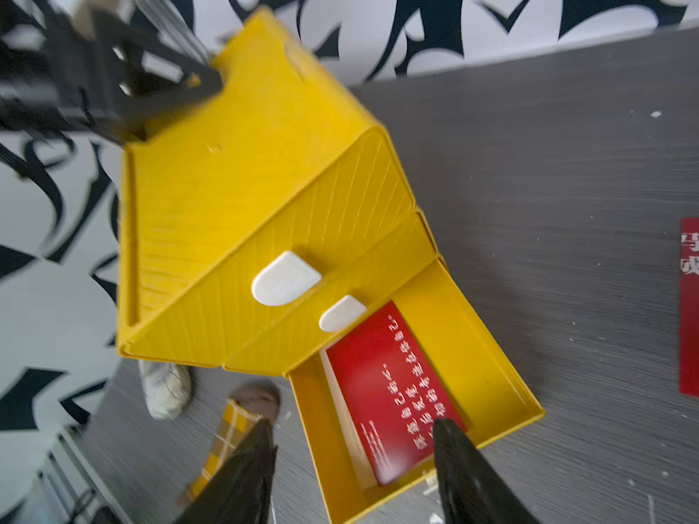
Query: Which of these is closer to the viewer: the spot at pixel column 89, row 92 or the spot at pixel column 268, row 480?
Result: I'd say the spot at pixel column 268, row 480.
Query: Which one is closer up, the spot at pixel column 43, row 360 or the spot at pixel column 667, row 79?
Result: Closer: the spot at pixel column 667, row 79
Query: Does the spot at pixel column 313, row 220 lie farther from the camera than the spot at pixel column 593, row 111? Return a boolean.
Result: False
Query: Please report the distance between the lens and the spot at pixel column 30, row 490. (Unit: mm)
Result: It's about 542 millimeters away.
